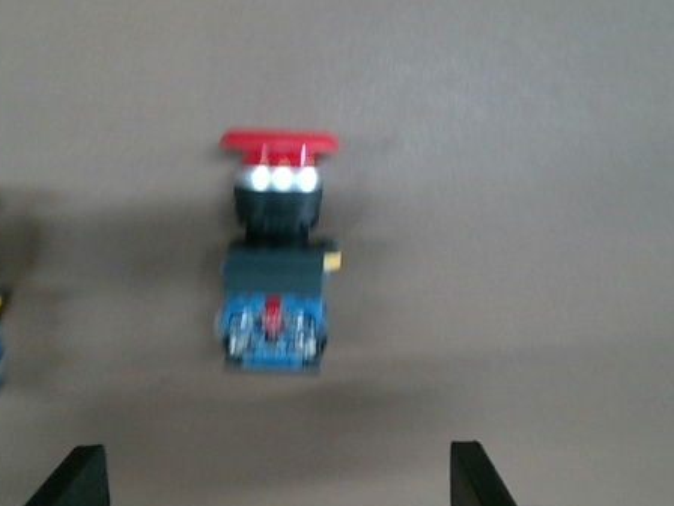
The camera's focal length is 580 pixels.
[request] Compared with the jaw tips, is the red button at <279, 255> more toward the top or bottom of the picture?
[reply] top
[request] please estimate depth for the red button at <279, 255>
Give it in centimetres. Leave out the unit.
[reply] 19.6
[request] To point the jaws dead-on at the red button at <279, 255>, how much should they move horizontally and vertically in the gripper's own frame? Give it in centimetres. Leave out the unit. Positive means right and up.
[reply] -0.2, 5.1
